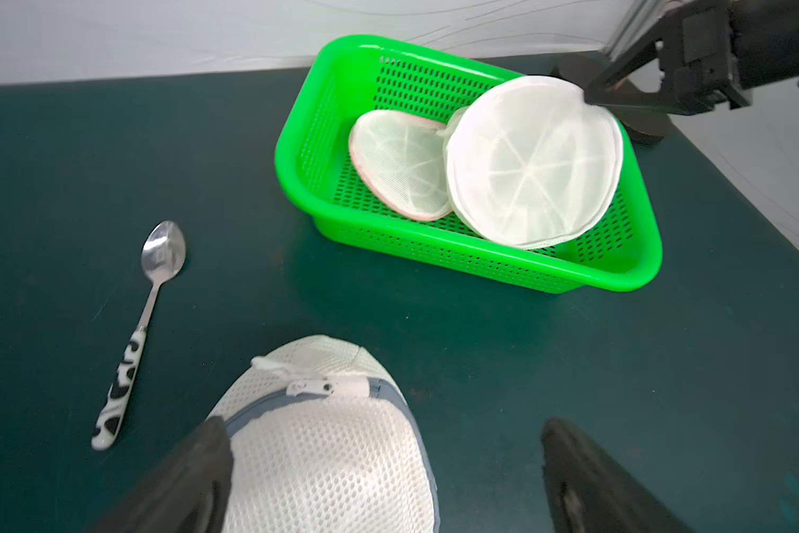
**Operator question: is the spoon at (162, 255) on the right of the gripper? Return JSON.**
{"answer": false}

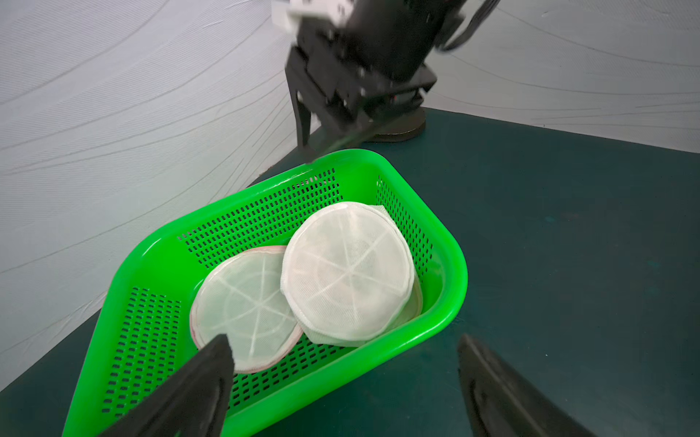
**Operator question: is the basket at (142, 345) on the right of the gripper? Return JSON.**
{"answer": false}

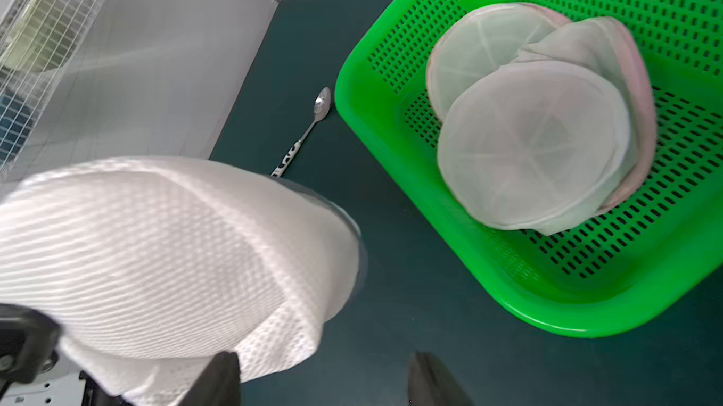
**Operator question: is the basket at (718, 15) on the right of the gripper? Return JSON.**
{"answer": true}

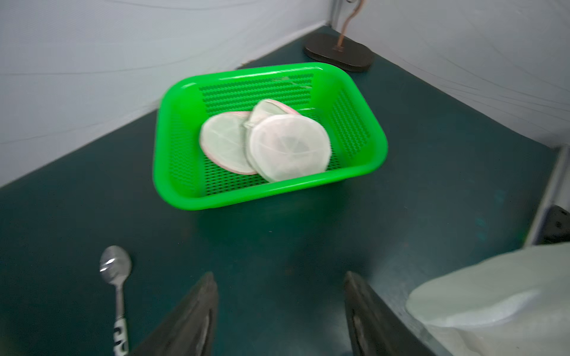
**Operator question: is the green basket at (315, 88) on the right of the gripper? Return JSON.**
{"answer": true}

